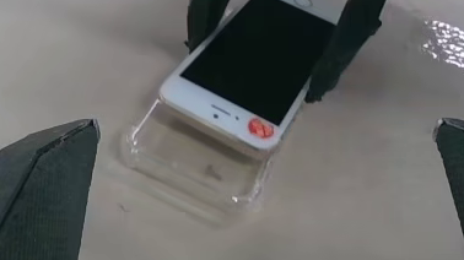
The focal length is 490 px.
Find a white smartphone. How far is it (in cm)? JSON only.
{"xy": [242, 84], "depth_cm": 21.7}
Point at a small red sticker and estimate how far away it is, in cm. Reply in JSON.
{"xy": [262, 129], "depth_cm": 20.1}
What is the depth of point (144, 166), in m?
0.192
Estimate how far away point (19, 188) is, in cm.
6.7
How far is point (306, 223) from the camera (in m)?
0.186
